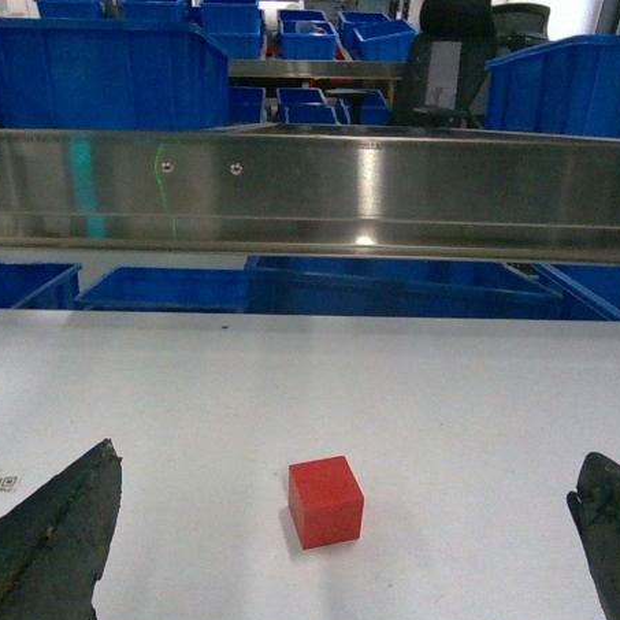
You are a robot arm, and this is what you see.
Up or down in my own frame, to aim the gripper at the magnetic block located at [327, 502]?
down
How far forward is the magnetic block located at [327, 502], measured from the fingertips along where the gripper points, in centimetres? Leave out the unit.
13.9
